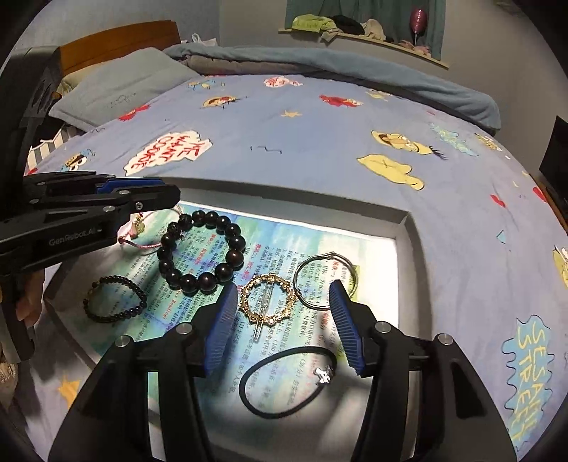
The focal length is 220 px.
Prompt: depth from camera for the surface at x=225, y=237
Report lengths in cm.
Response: Roughly 19.4 cm.

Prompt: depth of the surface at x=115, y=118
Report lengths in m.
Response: Looks like 0.488 m.

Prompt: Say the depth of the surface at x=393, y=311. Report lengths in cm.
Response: Somewhere near 13.7 cm.

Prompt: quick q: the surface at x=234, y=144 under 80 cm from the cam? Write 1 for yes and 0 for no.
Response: 1

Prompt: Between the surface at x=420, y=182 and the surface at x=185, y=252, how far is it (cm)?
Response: I'd say 29.9 cm.

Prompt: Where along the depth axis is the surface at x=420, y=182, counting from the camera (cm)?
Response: That's 25.2 cm.

